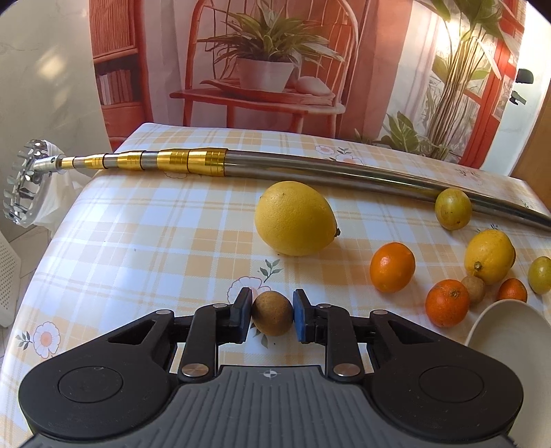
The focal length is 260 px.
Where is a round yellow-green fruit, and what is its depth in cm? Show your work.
Position in the image: (295, 221)
Edges: (265, 191), (323, 248)
Apparent span = √((323 − 265)² + (248 − 191)²) = 81 px
Real span ≈ 5.9 cm
Depth = focal length × real span / apparent span = 260 × 5.9 / 81 = 18.9 cm
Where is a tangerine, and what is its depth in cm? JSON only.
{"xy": [393, 263], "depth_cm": 17.3}
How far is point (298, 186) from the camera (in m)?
0.186
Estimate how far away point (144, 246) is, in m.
0.202
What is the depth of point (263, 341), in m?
0.158
